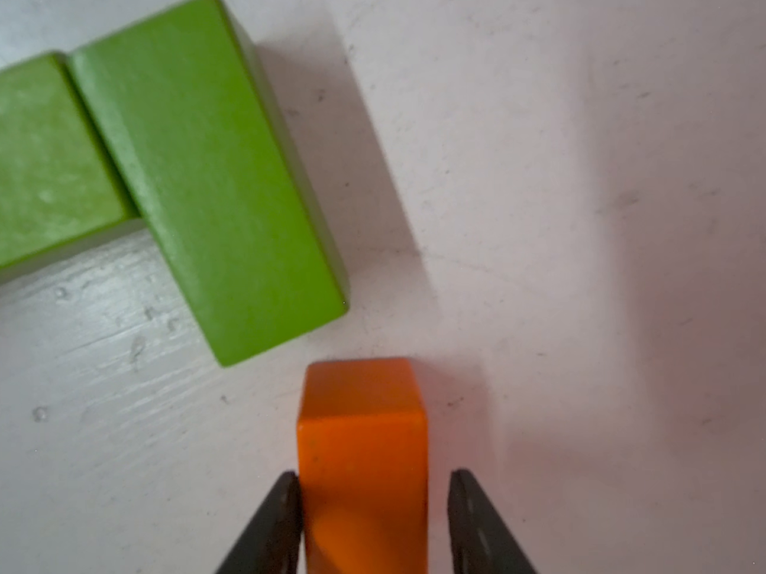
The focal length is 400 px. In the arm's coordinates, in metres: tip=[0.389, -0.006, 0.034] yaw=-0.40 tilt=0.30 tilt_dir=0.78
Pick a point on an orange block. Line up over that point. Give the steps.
Orange block: pixel (363, 465)
Going straight down, the gripper lands at: (384, 493)
Gap right in the image ≈ -0.005 m
Gap up in the image ≈ 0.013 m
Image right, in the arm's axes = (cos(yaw), sin(yaw)) = (cos(-0.40), sin(-0.40)) = (0.921, -0.389)
Image up, in the arm's axes = (-sin(yaw), cos(yaw)) = (0.389, 0.921)
Move = gap right * image right + gap up * image up = -0.005 * (0.921, -0.389) + 0.013 * (0.389, 0.921) = (0.000, 0.014) m
Goal = tip + move = (0.389, -0.006) + (0.000, 0.014) = (0.389, 0.008) m
Distance to move = sqrt(0.000^2 + 0.014^2) = 0.014 m
Lined up already (within 0.02 m)? 0.014 < 0.02, so yes
